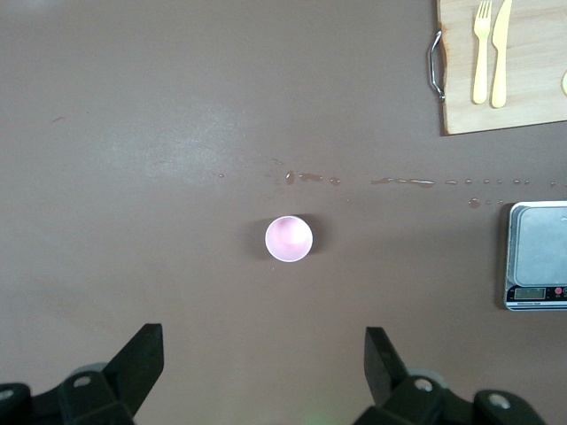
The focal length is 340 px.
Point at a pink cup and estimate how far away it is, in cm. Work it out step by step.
Pixel: (288, 234)
Edges: (265, 239), (312, 239)
Apparent size = 312 - 265 = 47 px
True size: about 8.4 cm
Distance from the camera = focal length * true size / apparent size = 340 * 8.4 / 47 = 60.8 cm
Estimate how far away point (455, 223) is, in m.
0.633
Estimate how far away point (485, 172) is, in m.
0.618
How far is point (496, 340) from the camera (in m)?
0.662
